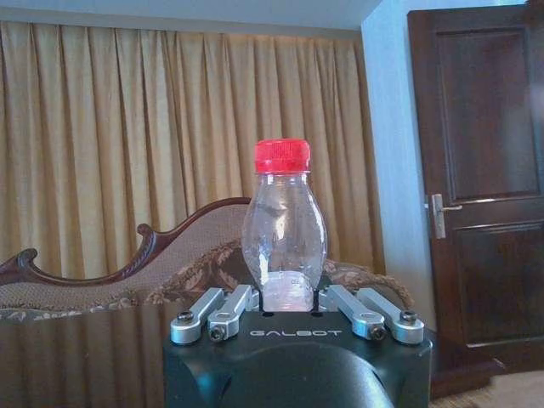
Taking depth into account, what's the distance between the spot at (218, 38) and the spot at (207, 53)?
0.16 meters.

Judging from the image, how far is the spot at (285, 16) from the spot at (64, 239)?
2.05 meters.

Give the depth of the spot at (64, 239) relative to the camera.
2.14 meters.

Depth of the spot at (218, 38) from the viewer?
2.50 meters.

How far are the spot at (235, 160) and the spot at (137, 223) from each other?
0.82 meters.

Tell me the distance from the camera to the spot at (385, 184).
2.20 meters.

